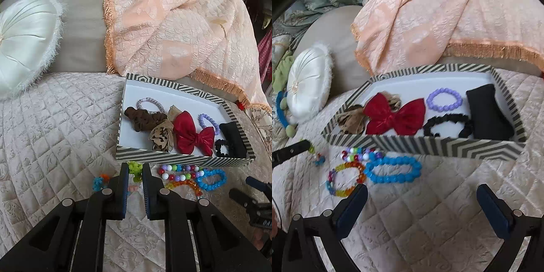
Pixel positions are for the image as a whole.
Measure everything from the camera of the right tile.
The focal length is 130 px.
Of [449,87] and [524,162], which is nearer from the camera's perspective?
[524,162]

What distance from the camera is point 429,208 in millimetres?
113

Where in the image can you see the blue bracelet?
(393, 169)

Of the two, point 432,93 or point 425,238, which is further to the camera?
point 432,93

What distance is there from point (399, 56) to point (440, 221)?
42.4cm

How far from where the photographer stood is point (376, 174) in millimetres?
162

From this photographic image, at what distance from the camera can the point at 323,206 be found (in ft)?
0.483

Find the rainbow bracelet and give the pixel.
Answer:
(346, 180)

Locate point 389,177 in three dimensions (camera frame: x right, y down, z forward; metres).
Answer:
(-0.022, 0.049, 0.144)

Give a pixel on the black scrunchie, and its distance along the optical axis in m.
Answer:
(448, 125), 0.178 m

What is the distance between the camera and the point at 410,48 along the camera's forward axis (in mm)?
325

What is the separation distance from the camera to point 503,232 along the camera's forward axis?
0.145ft

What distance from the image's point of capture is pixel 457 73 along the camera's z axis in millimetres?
267

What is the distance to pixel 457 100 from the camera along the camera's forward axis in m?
0.204

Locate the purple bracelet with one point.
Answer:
[444, 99]

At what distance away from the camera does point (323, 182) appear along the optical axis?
18.2 centimetres

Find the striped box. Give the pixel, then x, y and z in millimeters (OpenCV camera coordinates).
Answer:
(440, 148), at (35, 14, 136)

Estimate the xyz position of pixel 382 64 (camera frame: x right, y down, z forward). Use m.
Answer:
(-0.091, -0.242, 0.385)

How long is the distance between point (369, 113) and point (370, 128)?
26mm

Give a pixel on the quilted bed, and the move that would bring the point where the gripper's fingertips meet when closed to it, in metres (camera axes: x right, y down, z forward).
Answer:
(440, 219), offset (0.016, 0.031, -0.024)

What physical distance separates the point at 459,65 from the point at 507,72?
170 mm

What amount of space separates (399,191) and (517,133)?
0.511 ft

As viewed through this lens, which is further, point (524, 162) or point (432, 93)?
point (432, 93)
